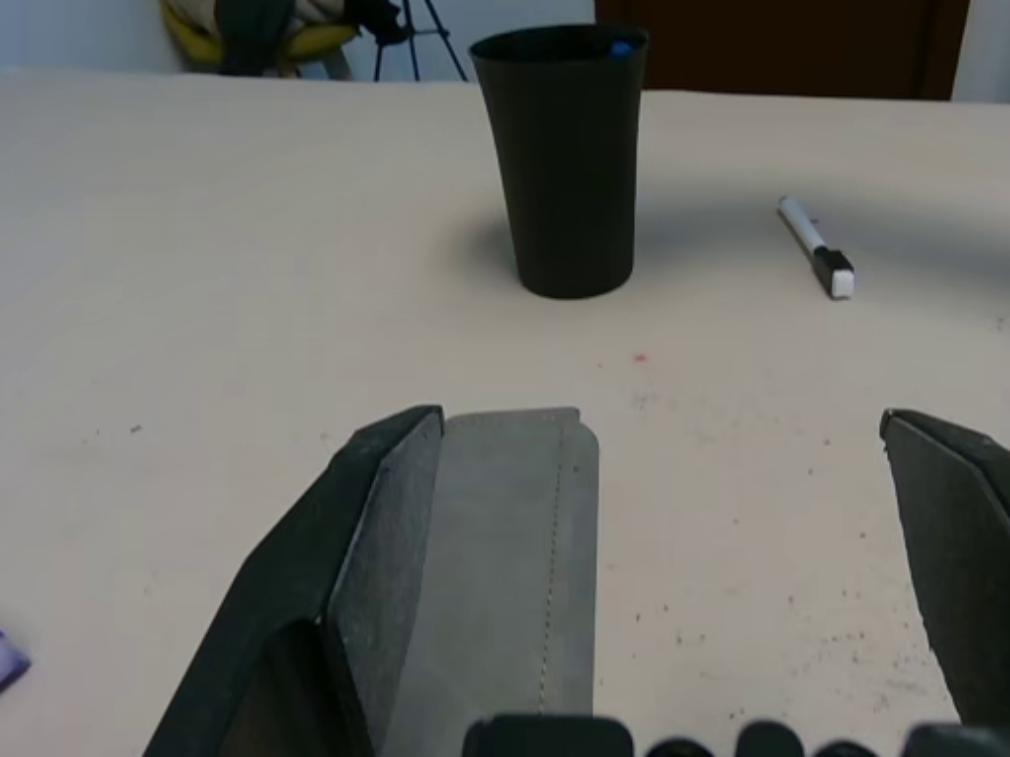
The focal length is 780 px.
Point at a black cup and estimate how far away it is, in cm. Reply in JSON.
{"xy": [560, 165], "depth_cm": 33.7}
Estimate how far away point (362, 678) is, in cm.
8.3
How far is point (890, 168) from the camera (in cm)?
50.1
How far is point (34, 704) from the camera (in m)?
0.212
